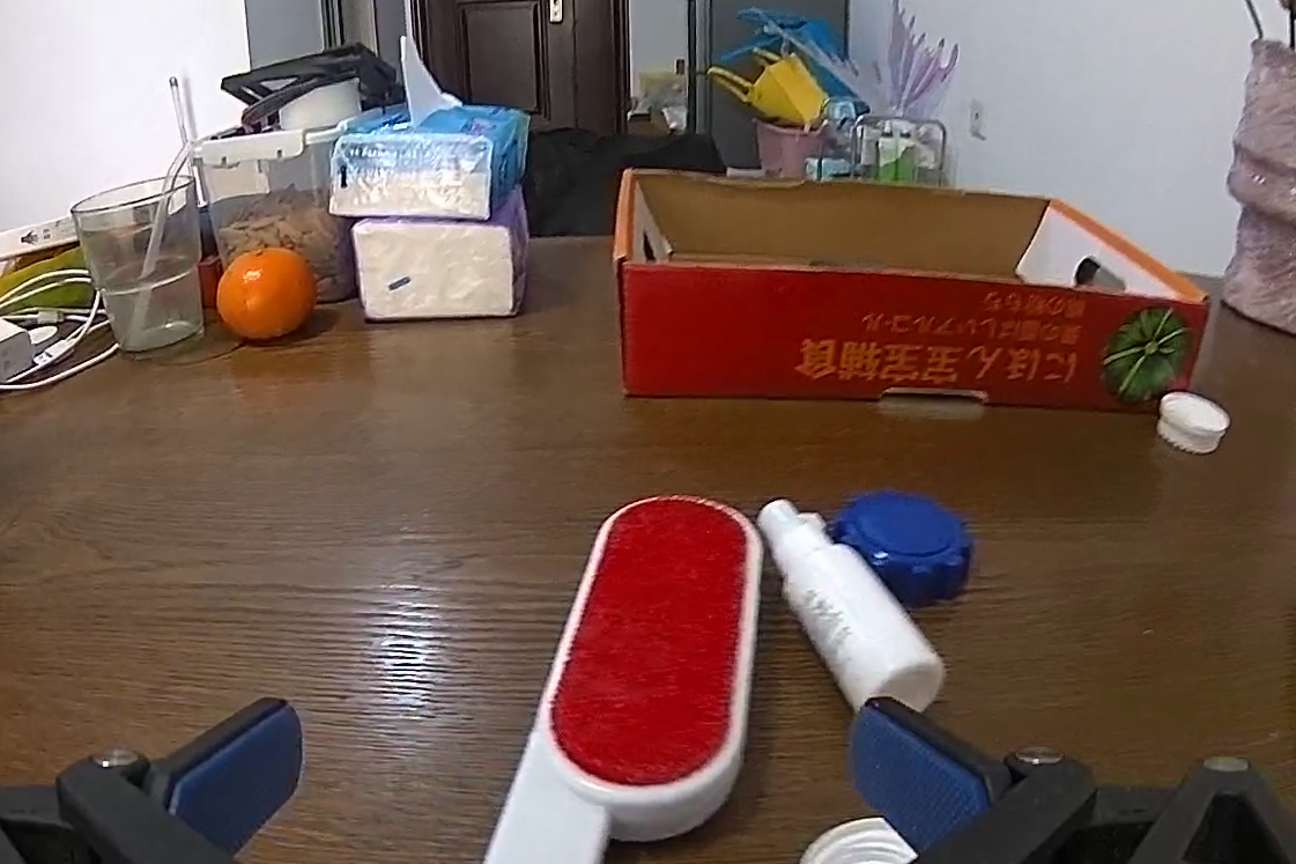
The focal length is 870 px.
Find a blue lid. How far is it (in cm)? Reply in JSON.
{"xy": [906, 538], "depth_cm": 29.6}
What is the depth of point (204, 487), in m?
0.374
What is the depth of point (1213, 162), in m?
0.918
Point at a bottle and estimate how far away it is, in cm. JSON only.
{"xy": [868, 642], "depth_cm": 24.0}
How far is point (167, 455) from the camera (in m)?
0.404
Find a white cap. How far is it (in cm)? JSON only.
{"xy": [868, 851], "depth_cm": 19.2}
